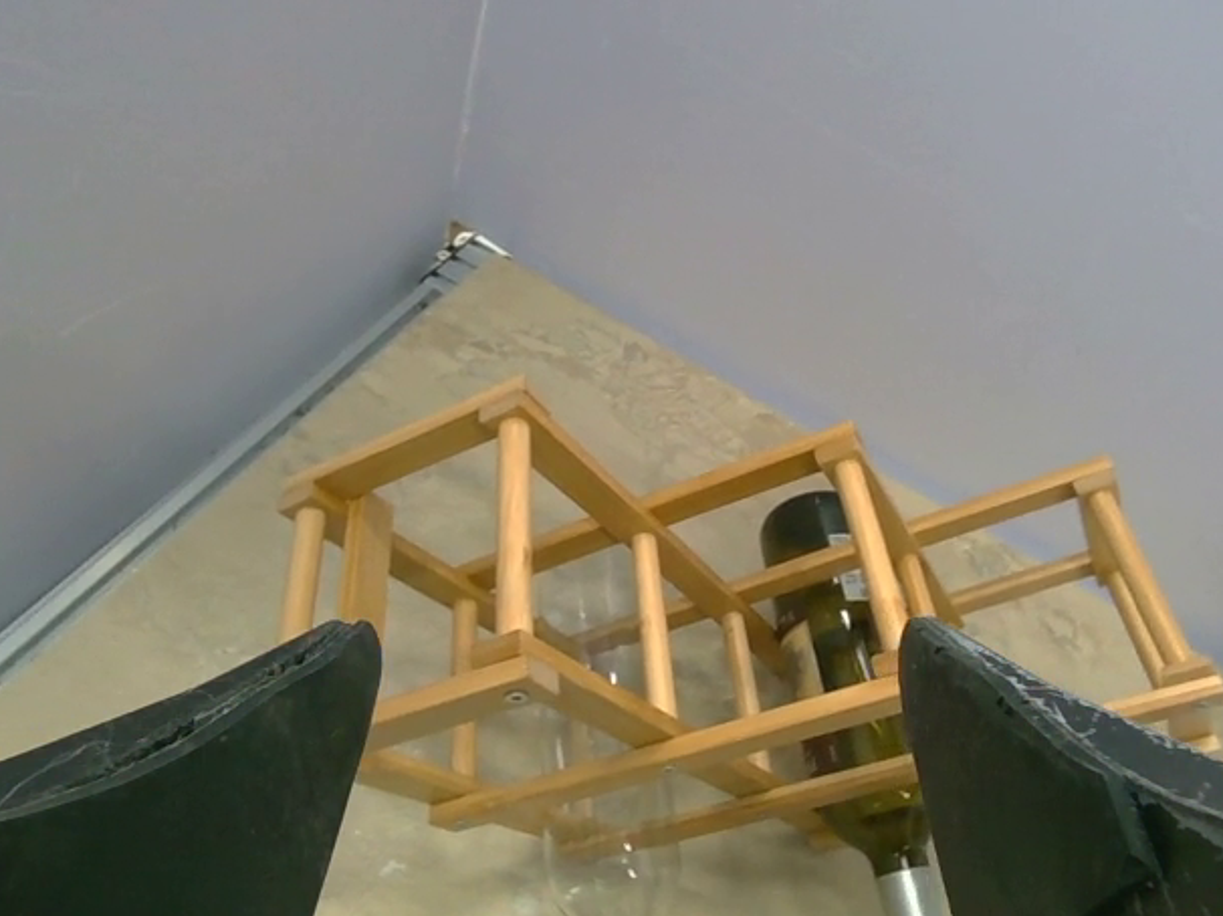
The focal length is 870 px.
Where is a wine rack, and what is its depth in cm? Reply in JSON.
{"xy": [515, 666], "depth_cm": 27.3}
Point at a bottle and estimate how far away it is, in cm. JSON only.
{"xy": [826, 626], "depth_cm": 49.8}
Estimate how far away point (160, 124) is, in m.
0.411
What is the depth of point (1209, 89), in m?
0.488
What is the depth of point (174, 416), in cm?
53.5
